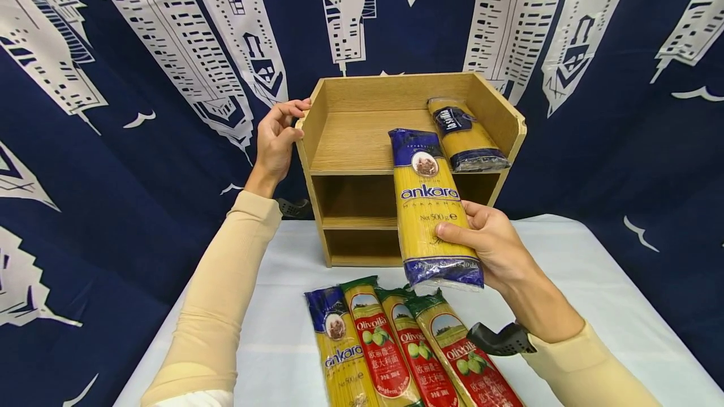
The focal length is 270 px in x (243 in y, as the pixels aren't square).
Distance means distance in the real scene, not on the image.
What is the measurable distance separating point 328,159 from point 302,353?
0.402m

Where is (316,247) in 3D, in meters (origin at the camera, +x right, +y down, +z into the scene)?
(-0.100, 0.127, 0.710)

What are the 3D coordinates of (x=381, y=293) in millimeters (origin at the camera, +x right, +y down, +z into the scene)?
(57, 211, 568)

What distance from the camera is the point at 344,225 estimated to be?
550 mm

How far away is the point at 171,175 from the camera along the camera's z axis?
23.78 inches

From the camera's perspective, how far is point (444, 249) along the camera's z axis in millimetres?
297

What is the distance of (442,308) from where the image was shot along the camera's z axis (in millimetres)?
535

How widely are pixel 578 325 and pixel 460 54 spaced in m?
0.525

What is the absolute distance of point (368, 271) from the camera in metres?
0.626

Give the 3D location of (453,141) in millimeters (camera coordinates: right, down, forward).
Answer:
(159, -111, 434)

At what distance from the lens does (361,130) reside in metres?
0.533

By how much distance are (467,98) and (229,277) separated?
1.859ft

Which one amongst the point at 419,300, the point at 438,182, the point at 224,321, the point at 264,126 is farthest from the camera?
the point at 419,300

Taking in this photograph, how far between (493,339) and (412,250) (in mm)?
146

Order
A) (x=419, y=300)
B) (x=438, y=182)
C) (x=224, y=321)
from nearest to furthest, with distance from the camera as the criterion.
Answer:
(x=224, y=321) → (x=438, y=182) → (x=419, y=300)

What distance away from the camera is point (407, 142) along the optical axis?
0.421 metres

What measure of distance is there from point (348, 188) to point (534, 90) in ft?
1.387

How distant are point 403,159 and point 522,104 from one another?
34.5cm

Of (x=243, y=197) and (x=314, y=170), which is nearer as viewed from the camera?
(x=243, y=197)

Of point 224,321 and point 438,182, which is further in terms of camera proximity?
point 438,182

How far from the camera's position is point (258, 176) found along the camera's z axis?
39.9 cm

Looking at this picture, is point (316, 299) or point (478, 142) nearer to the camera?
point (478, 142)

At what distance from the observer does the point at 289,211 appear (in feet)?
1.398
